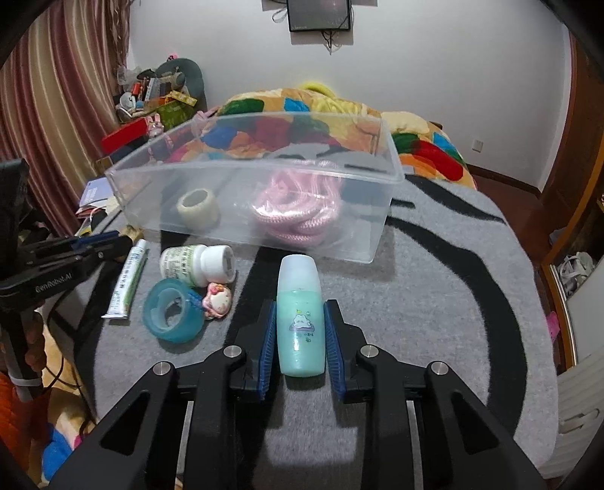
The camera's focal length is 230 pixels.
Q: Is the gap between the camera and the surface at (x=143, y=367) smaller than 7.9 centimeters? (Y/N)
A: N
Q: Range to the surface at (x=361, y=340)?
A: 8.5 centimeters
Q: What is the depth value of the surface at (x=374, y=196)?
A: 12.6 centimeters
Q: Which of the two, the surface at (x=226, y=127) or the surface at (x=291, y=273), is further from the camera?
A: The surface at (x=226, y=127)
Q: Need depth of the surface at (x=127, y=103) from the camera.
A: 122.4 centimeters
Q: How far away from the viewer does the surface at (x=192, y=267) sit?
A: 13.6 centimeters
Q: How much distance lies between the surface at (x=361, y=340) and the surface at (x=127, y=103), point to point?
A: 219.3 centimeters
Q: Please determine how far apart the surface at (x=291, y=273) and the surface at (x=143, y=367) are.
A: 11.4 centimeters
